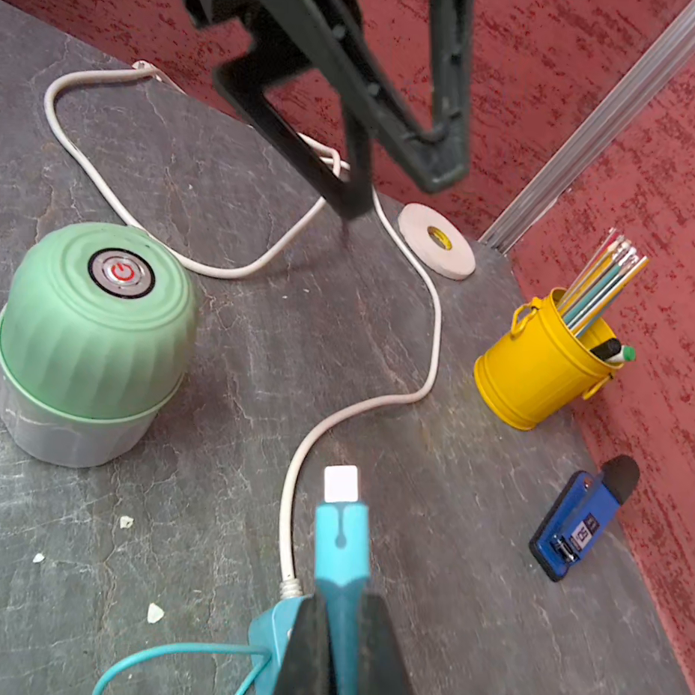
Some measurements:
### If a strip of tape covers one side edge of the picture far enough to hide the teal charging plug located at column 342, row 529 but not the meat grinder located at column 96, row 324, which edge is it on: right or left?
Options: left | right
right

### Which side edge of the image is the meat grinder located at column 96, row 324 not nearer to than the teal charging plug located at column 342, row 529, right or left?
Options: right | left
right

### If the picture were flipped upside down, would the meat grinder located at column 96, row 324 be above the teal charging plug located at column 342, row 529?
Options: yes | no
no

